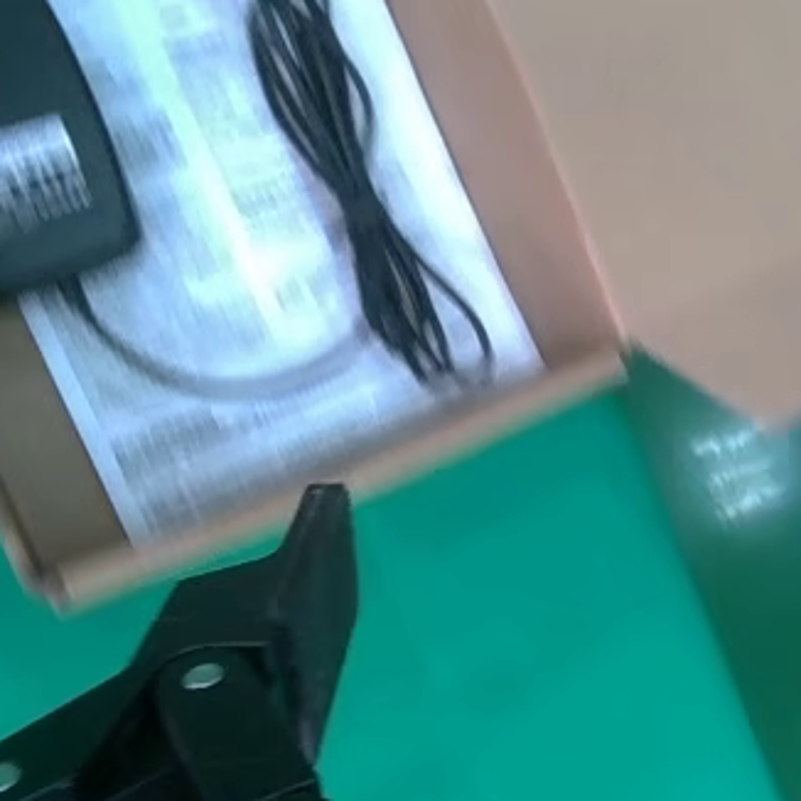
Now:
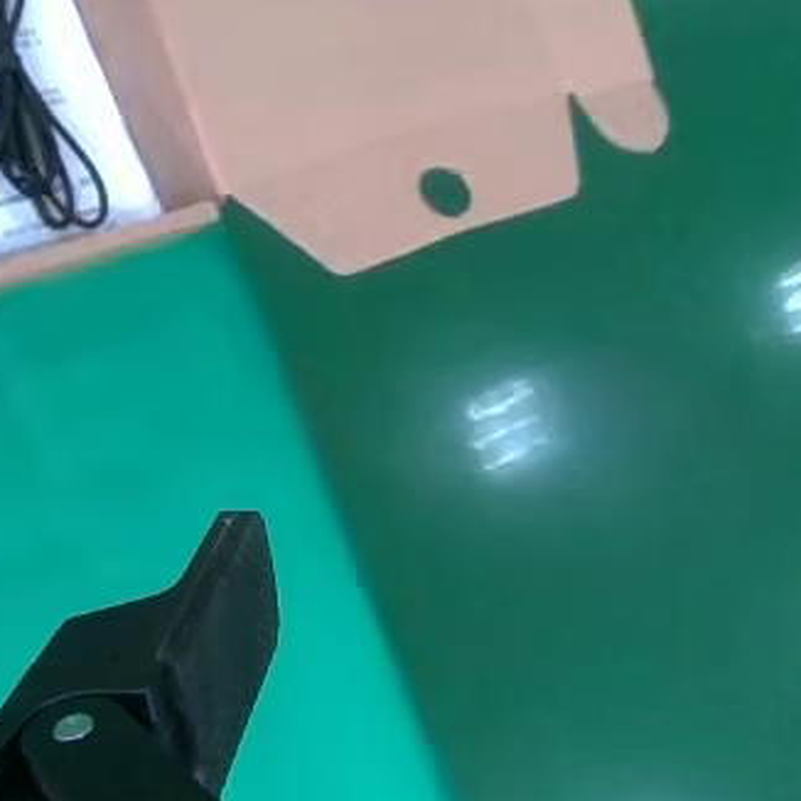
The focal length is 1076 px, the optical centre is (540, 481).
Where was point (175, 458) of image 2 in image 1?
[573, 659]
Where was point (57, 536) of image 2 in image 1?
[449, 763]
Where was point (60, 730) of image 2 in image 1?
on the gripper
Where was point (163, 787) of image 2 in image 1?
on the gripper
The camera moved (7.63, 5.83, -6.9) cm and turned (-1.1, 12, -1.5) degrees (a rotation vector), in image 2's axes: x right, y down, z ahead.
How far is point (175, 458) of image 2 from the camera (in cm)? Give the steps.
Same point in image 1: (573, 659)
Lens distortion: small
With the camera's turn undone = (573, 659) rotated by (1.1, -12, 1.5) degrees = (341, 638)
Parallax in y = 638 − 458 = 180 px
Pixels from centre = 638 − 481 = 157 px
Depth = (focal length × move down − pixels from centre × move ahead) / parallax = (1076 × 5.83 − 157 × (-6.9)) / 180 = (6273.08 − (-1083.3)) / 180 = 7356.38 / 180 = 40.9 cm
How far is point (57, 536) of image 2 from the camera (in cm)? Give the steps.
Same point in image 1: (449, 763)
Lens distortion: small
With the camera's turn undone = (449, 763) rotated by (1.1, -12, 1.5) degrees = (208, 747)
Parallax in y = 747 − 536 = 211 px
Pixels from centre = 747 − 481 = 266 px
Depth = (focal length × move down − pixels from centre × move ahead) / parallax = (1076 × 5.83 − 266 × (-6.9)) / 211 = (6273.08 − (-1835.4)) / 211 = 8108.48 / 211 = 38.4 cm
